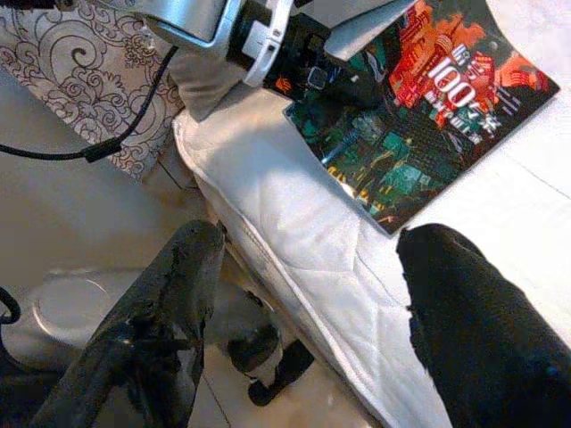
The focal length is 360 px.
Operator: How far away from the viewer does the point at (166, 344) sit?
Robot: 6.3 cm
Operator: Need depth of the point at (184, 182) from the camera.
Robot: 58.5 cm
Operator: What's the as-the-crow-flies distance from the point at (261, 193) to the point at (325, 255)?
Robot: 9.8 cm
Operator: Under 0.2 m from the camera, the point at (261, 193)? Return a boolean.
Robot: False
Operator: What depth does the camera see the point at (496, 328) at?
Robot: 6.2 cm
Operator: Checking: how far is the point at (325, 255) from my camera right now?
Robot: 31.4 cm
